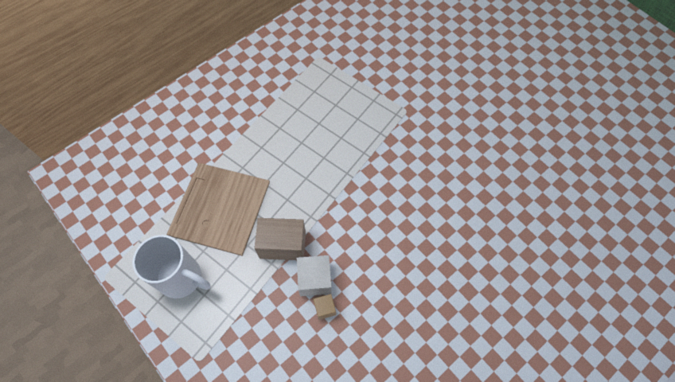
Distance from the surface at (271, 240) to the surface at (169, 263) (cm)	19
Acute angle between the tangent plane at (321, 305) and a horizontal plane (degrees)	0
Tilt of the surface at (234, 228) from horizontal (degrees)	0
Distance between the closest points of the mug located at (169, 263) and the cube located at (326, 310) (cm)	16
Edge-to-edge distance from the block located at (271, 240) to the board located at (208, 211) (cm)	2
